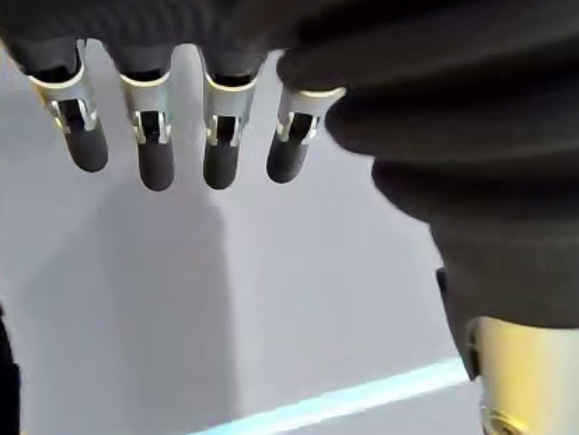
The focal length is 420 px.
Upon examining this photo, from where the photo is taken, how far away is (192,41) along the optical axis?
0.273ft

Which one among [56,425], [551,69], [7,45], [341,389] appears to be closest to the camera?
[551,69]

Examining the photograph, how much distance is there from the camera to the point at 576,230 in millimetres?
73

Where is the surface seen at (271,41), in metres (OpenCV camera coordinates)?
(-0.003, -0.029, 0.071)

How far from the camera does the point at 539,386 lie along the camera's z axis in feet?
0.36

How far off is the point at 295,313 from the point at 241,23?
2.257 ft

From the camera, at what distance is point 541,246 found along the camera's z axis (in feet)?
0.27

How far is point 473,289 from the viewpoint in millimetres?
101

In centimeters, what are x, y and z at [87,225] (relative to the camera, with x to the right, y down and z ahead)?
(-31.1, 1.2, 62.4)

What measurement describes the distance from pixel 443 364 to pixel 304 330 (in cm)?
28.5

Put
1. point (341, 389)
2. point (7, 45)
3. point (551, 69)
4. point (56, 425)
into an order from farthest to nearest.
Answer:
point (341, 389) → point (56, 425) → point (7, 45) → point (551, 69)

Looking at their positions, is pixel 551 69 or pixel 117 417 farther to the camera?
pixel 117 417

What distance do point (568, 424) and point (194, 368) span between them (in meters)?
0.62

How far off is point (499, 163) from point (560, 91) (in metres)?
0.01

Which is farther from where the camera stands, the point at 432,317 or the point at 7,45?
the point at 432,317

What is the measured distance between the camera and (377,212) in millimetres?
811

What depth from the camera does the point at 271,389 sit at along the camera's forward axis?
698mm

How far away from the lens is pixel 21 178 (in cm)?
59.8

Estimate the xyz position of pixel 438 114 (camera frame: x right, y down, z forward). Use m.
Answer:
(0.022, -0.015, 0.068)

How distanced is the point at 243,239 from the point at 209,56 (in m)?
0.62

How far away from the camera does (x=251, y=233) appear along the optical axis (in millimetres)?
717

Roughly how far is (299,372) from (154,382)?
0.24 m
